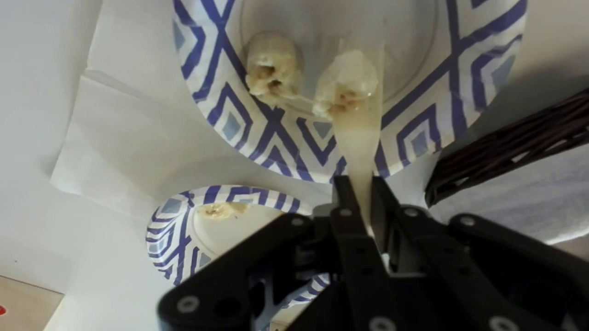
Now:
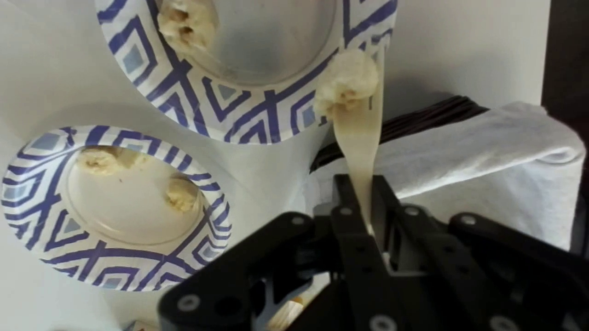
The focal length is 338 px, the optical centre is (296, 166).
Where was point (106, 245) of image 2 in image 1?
hidden
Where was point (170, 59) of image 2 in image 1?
[263, 111]
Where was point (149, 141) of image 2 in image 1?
[258, 194]
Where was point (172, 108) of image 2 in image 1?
[274, 162]
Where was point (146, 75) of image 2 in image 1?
[245, 137]
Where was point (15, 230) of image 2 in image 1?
[163, 273]
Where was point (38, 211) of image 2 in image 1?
[177, 255]
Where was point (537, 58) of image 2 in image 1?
out of view
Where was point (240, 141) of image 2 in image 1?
hidden
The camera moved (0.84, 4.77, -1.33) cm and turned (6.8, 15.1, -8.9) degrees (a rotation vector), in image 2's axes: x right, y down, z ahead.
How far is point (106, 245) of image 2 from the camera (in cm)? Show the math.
In image 1: hidden, so can't triangulate
Depth by eye ≈ 27.9 cm
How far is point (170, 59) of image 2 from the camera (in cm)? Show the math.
In image 1: (263, 111)
Lens distortion: small
With the camera's turn undone = (263, 111) rotated by (-6.8, -15.1, 8.9) degrees = (176, 138)
Disparity in y = 138 − 59 = 79 px
Pixels from centre = 138 − 166 = -28 px
Depth = (focal length × move down − pixels from centre × move ahead) / disparity = (338 × 4.77 − (-28) × (-1.33)) / 79 = (1612.26 − 37.24) / 79 = 1575.02 / 79 = 19.9 cm
